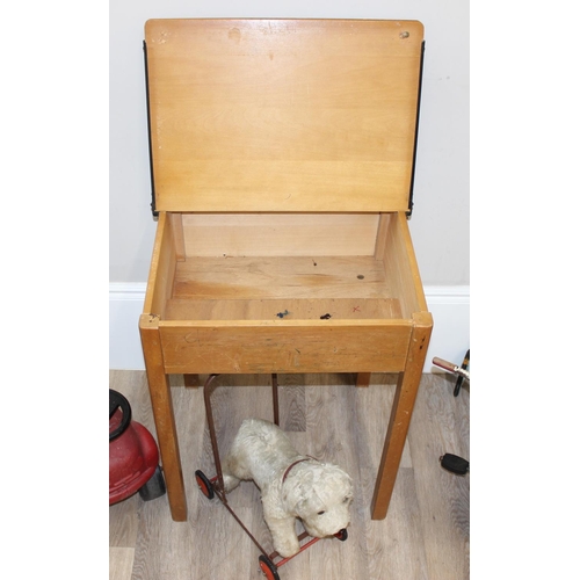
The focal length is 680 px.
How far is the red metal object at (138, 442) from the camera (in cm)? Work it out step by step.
Edge pixels: (114, 389), (113, 504)
True size ≈ 23.9 cm
Apparent size = sqrt((114 - 113)^2 + (504 - 389)^2) = 115 px
Depth = focal length * true size / apparent size = 680 * 23.9 / 115 = 141.3 cm
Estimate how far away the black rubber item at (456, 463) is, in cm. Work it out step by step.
Edge pixels: (439, 458), (469, 470)
True size ≈ 6.9 cm
Apparent size = sqrt((469 - 439)^2 + (470 - 458)^2) = 32 px
Depth = focal length * true size / apparent size = 680 * 6.9 / 32 = 146.6 cm
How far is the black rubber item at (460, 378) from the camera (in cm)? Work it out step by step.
Edge pixels: (470, 351), (454, 396)
True size ≈ 12.3 cm
Apparent size = sqrt((470 - 454)^2 + (396 - 351)^2) = 48 px
Depth = focal length * true size / apparent size = 680 * 12.3 / 48 = 174.2 cm
